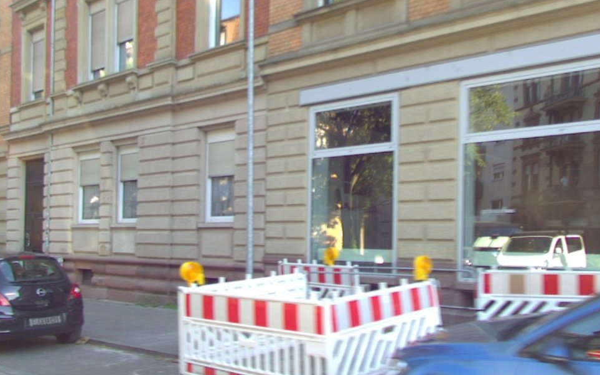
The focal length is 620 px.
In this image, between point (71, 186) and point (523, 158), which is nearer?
point (523, 158)

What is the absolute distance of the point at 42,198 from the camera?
17495 mm

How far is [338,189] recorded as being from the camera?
13.4 metres

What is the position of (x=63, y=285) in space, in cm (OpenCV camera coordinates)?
(-359, 144, 921)

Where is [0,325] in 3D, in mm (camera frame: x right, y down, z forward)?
(-4164, 1859, 8359)

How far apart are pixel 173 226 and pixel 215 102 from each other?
2.83 meters

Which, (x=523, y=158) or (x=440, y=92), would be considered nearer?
(x=440, y=92)

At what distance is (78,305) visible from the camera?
9360mm

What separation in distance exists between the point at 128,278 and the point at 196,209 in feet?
9.02

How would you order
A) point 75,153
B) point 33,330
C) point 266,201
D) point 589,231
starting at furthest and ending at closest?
point 75,153
point 589,231
point 266,201
point 33,330

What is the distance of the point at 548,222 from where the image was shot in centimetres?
1370

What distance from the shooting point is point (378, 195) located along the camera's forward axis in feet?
48.0

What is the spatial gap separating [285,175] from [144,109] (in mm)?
4449

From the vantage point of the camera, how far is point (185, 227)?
530 inches

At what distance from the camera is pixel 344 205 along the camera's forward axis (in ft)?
42.4

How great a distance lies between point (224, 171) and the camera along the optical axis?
13.2m

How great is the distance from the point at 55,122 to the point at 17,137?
2.53 metres

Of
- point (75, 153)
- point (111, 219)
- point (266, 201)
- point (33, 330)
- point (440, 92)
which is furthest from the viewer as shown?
point (75, 153)

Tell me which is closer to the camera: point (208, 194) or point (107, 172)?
point (208, 194)

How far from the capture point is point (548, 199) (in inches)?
538

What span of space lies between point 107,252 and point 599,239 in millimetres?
11190

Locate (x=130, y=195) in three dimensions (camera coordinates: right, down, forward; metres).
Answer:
(-4.27, 0.20, 15.47)

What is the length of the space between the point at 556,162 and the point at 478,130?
597 centimetres
